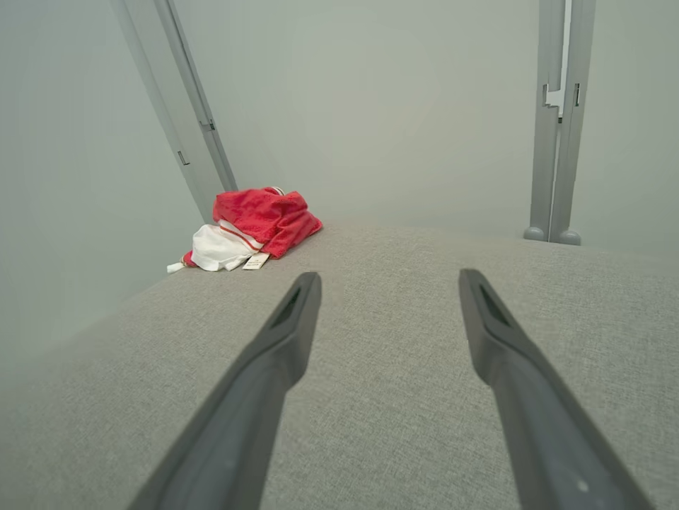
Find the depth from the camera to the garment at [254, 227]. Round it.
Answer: 0.48 m
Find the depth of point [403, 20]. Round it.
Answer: 0.64 m
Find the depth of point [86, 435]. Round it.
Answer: 0.29 m
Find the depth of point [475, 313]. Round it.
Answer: 0.09 m
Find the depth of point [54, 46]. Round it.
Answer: 0.70 m
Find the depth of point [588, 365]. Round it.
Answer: 0.22 m
